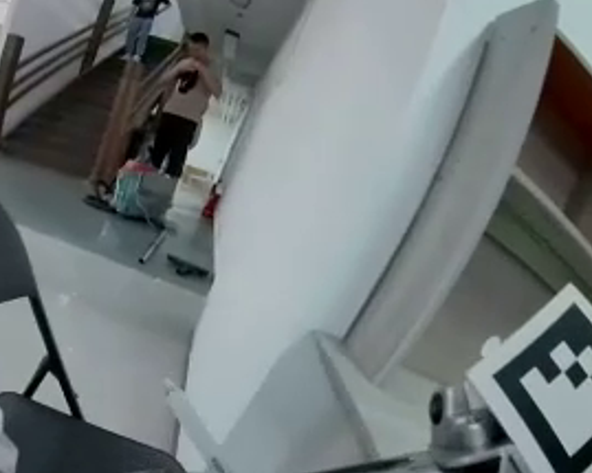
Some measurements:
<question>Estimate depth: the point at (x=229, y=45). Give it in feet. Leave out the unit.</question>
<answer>14.2</answer>
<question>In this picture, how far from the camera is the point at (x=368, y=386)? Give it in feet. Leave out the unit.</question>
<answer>1.5</answer>
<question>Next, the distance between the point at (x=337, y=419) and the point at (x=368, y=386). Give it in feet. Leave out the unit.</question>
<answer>0.2</answer>
